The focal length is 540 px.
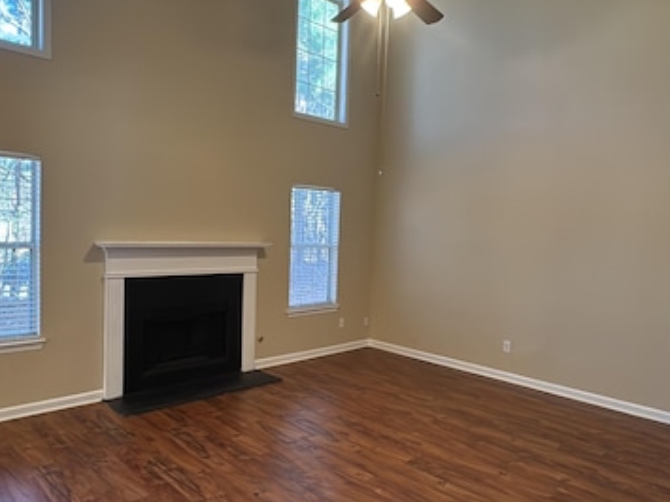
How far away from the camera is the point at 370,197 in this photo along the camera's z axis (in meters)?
6.58

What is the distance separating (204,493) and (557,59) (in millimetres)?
4662

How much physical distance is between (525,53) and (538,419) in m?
3.38

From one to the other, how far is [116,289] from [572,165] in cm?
416

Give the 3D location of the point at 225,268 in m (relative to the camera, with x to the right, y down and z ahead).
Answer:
(-1.06, 0.18, 5.16)

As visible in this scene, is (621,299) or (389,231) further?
(389,231)

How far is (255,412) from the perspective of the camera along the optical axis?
14.0ft

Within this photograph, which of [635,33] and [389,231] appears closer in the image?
[635,33]

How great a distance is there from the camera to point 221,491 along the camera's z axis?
9.85 ft

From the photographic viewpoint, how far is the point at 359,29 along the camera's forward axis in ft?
20.4

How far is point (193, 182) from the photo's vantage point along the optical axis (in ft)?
16.0

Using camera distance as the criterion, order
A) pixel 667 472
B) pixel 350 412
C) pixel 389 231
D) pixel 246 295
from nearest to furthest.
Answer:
pixel 667 472 < pixel 350 412 < pixel 246 295 < pixel 389 231

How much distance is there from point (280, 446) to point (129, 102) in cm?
296

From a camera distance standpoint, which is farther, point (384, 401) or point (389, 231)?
point (389, 231)

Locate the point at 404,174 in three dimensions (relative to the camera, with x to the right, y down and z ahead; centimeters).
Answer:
(81, -89, 633)

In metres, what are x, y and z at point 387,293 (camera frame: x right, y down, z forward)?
(0.63, 0.52, 6.54)

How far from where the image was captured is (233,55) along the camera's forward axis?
16.6 ft

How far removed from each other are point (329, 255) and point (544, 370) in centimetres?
257

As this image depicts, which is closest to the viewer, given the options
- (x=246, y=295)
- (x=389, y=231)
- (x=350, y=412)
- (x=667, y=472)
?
(x=667, y=472)

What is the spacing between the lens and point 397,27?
20.7ft

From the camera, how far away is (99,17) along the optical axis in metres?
4.14

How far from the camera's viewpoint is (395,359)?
6167mm

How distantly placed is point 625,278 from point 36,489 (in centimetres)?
464
